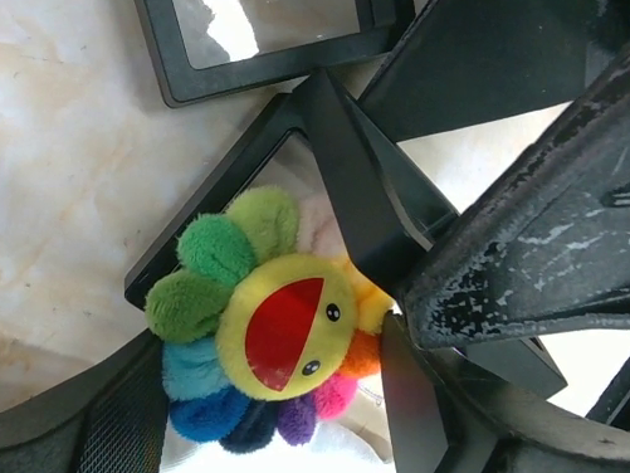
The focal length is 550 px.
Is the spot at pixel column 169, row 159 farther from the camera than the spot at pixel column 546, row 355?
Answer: Yes
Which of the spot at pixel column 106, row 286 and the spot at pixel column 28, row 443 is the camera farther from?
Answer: spot at pixel column 106, row 286
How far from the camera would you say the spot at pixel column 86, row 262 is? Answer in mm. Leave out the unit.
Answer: 151
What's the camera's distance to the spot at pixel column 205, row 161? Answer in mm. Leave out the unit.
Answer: 157
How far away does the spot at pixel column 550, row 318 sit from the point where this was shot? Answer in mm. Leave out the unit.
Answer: 90
